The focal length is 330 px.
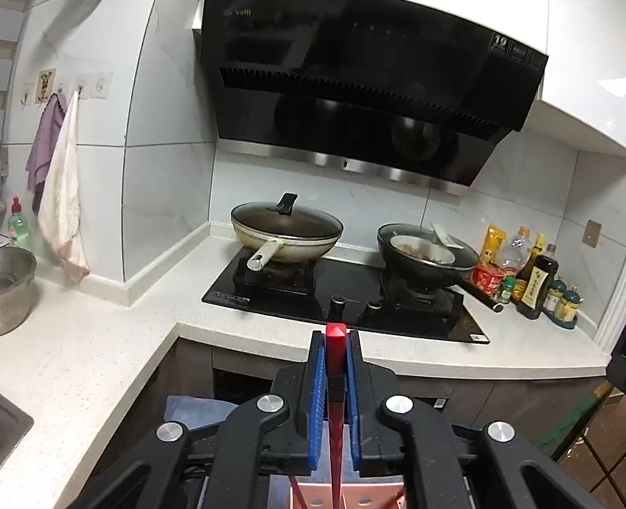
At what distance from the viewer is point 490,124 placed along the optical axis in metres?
0.80

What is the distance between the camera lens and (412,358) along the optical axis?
27.07 inches

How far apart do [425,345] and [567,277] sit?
830mm

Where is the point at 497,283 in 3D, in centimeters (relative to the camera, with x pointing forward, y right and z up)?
(104.0, 65.9, -10.4)

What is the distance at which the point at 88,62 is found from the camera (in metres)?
0.50

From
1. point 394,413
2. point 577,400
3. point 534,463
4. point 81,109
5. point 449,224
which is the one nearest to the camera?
point 534,463

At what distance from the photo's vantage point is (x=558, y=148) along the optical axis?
102.7 cm

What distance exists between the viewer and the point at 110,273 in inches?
25.82

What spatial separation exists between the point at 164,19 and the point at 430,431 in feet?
2.63

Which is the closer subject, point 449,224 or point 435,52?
point 435,52

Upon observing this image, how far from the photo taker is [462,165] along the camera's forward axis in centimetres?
97.9

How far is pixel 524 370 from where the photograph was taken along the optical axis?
67.8 cm

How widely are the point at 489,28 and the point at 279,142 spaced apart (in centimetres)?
72.3

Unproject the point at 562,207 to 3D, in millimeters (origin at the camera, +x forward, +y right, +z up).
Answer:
(1107, 1068, 202)

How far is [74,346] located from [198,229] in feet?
2.17

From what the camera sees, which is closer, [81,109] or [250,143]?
[81,109]

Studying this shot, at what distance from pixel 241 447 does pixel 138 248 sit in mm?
764

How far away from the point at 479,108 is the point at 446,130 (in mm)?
177

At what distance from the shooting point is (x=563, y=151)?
3.374 feet

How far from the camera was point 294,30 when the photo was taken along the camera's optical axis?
0.66 metres

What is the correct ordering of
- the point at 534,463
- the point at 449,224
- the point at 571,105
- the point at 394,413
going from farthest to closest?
the point at 449,224 > the point at 571,105 > the point at 394,413 > the point at 534,463

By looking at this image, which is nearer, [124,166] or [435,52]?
[124,166]

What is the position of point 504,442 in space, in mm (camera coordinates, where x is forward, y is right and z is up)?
(54, 41, -41)
